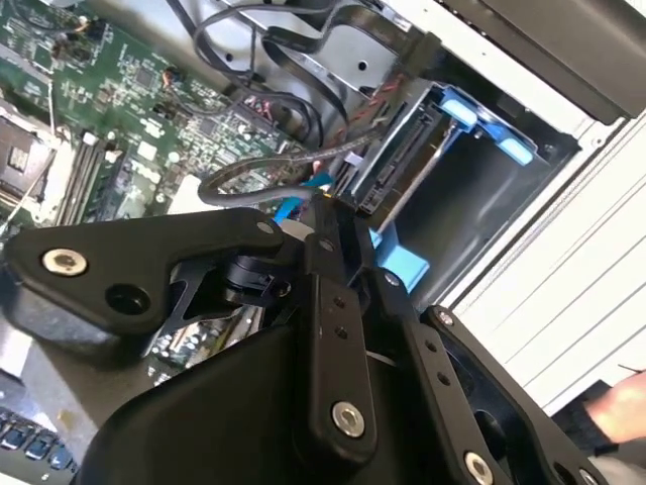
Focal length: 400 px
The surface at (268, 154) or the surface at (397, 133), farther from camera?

the surface at (268, 154)

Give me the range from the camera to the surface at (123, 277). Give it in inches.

2.9 in

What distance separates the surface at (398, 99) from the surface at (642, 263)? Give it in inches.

12.1 in

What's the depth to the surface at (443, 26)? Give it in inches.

5.9 in

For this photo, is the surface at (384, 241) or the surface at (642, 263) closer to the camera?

the surface at (384, 241)

